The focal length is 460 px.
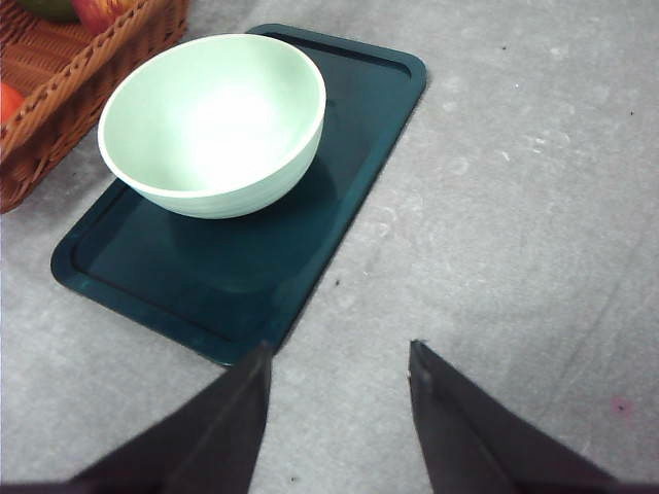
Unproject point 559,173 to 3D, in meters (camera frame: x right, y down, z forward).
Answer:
(0.144, -0.047, 0.305)

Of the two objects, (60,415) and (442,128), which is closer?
(60,415)

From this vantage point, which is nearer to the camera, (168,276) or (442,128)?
(168,276)

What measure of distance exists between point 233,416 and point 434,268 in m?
0.20

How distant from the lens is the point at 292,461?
23.1cm

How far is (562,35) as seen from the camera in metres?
0.37

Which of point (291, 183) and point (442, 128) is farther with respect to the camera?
point (442, 128)

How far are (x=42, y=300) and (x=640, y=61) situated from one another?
449mm

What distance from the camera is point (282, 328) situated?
257 mm

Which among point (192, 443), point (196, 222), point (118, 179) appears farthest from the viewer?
point (118, 179)

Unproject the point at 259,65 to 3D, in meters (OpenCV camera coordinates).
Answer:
(-0.051, -0.118, 0.306)

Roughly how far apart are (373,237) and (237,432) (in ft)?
0.68

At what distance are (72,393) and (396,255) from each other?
198 mm

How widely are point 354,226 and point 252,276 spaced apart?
0.07 m

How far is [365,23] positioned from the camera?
402 millimetres

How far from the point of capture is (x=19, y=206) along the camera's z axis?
327 mm

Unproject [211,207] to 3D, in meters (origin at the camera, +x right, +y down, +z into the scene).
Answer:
(-0.069, -0.021, 0.253)

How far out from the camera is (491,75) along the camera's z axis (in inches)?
14.02

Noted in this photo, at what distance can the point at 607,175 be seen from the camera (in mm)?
301

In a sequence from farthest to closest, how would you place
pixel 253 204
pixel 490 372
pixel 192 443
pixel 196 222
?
pixel 196 222 > pixel 253 204 > pixel 490 372 > pixel 192 443

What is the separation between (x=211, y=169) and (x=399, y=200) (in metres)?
0.13

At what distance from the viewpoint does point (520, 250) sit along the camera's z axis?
0.916 ft

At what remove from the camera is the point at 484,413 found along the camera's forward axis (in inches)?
3.41
